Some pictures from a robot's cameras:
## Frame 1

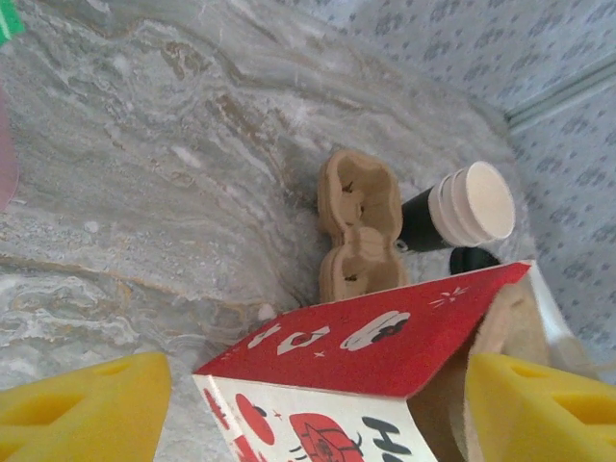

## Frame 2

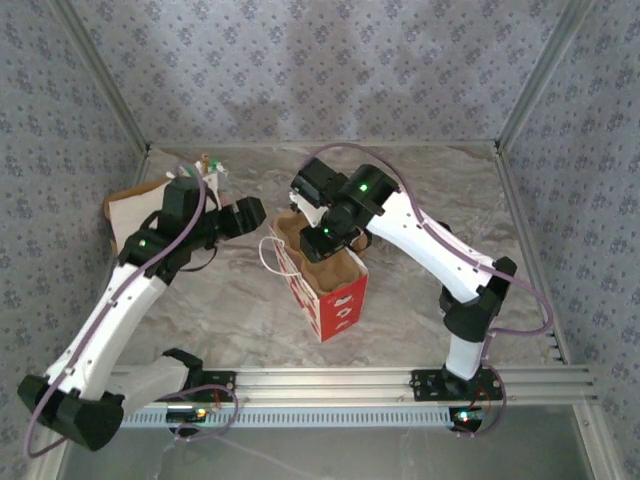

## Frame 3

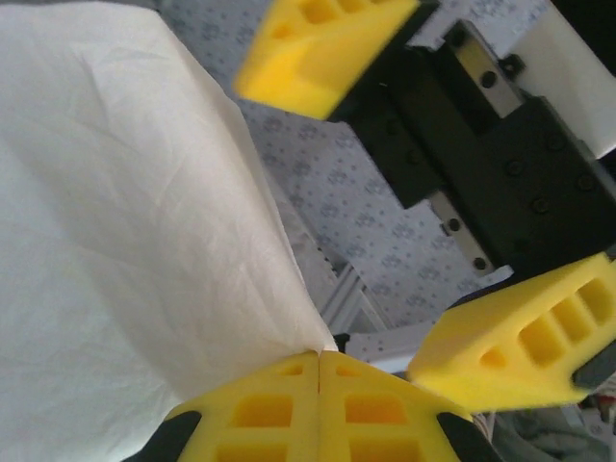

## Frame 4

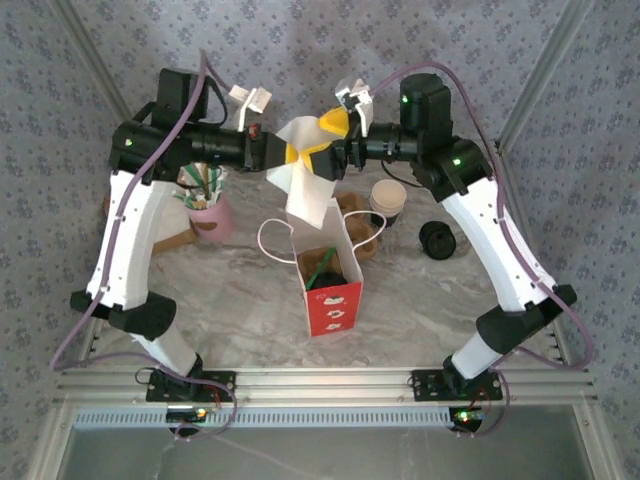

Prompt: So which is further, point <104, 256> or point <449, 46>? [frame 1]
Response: Point <449, 46>.

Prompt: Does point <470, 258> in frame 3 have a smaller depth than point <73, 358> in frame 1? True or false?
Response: True.

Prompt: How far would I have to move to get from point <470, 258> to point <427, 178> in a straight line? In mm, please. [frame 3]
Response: ~41 mm.

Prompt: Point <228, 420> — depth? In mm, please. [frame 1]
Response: ~287 mm.

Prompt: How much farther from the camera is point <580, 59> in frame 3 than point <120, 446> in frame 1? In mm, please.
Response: 48 mm.

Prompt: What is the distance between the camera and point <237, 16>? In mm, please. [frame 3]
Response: ~761 mm.

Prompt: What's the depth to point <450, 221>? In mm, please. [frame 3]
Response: ~168 mm.

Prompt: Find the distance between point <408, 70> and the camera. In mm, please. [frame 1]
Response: ~658 mm.

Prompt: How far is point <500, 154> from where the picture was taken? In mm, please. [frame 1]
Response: ~755 mm.

